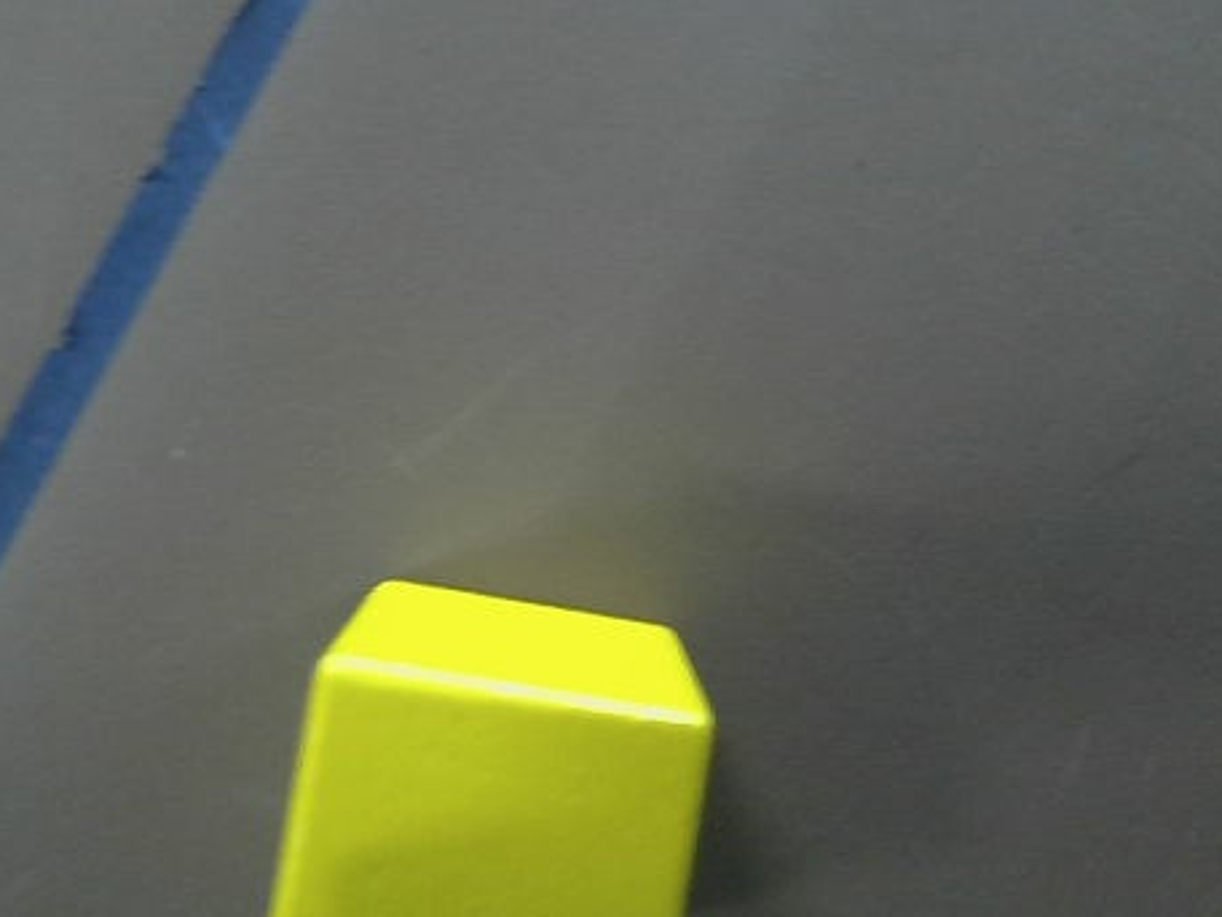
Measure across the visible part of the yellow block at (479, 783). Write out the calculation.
True span ≈ 4.9 cm
Edge pixels: (302, 754), (699, 819)
Apparent span = √((699 - 302)² + (819 - 754)²) = 402 px
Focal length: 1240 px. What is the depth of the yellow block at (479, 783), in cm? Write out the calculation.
Distance from the camera = focal length × true span / apparent span = 1240 × 4.9 / 402 = 15.1 cm
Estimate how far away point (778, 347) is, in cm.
20.3
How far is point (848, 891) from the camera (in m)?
0.20
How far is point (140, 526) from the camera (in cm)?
20.1
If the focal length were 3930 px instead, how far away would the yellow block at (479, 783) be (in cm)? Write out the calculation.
Distance from the camera = focal length × true span / apparent span = 3930 × 4.9 / 402 = 47.9 cm
